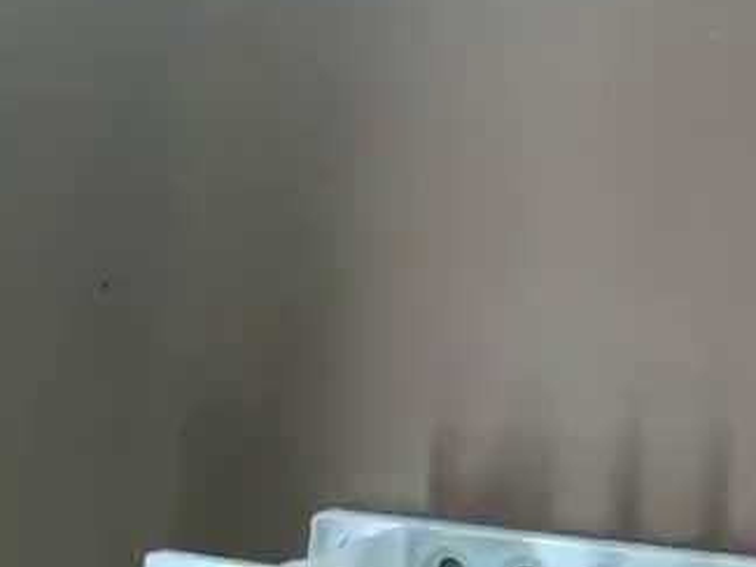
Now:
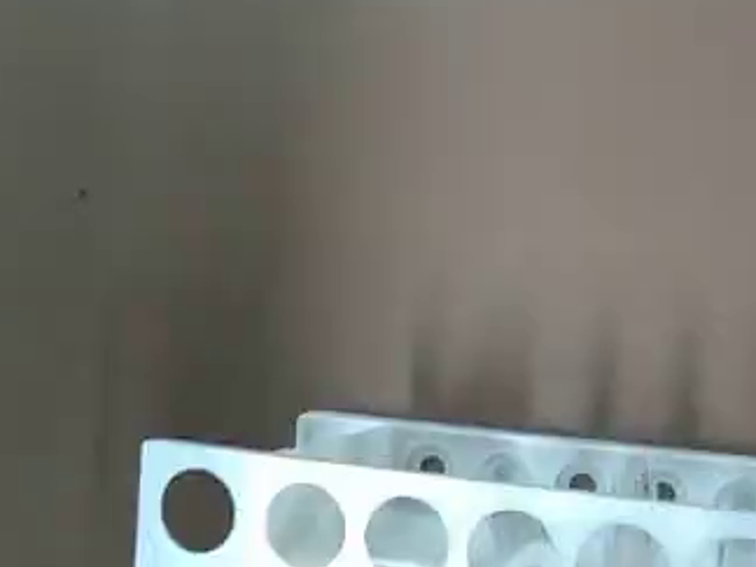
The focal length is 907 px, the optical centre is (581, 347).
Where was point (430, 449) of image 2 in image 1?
[447, 551]
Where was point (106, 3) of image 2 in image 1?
[135, 105]
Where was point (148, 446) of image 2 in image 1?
[151, 559]
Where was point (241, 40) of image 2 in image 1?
[265, 140]
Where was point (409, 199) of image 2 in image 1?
[429, 296]
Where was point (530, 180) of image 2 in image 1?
[552, 277]
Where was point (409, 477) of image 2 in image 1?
out of view
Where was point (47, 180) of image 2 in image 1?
[72, 278]
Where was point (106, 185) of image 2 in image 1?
[128, 282]
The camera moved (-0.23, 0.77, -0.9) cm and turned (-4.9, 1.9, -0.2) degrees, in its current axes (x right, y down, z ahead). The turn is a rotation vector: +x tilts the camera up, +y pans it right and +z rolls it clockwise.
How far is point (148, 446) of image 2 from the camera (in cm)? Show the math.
Match in image 1: (151, 559)
Lens distortion: small
Without the rotation = (151, 559) rotated by (4.9, -1.9, 0.2) degrees = (120, 480)
Parallax in y = 480 - 446 = 34 px
Pixels from centre = 480 - 347 = 133 px
Depth = (focal length * move down - pixels from centre * move ahead) / parallax = (907 * 0.77 - 133 * (-0.9)) / 34 = (698.39 - (-119.7)) / 34 = 818.09 / 34 = 24.1 cm
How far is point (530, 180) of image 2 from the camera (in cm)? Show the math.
Match in image 1: (552, 277)
Lens distortion: small
Without the rotation = (552, 277) rotated by (4.9, -1.9, 0.2) degrees = (522, 198)
Parallax in y = 198 - 180 = 18 px
Pixels from centre = 198 - 347 = -149 px
Depth = (focal length * move down - pixels from centre * move ahead) / parallax = (907 * 0.77 - (-149) * (-0.9)) / 18 = (698.39 - 134.1) / 18 = 564.29 / 18 = 31.3 cm
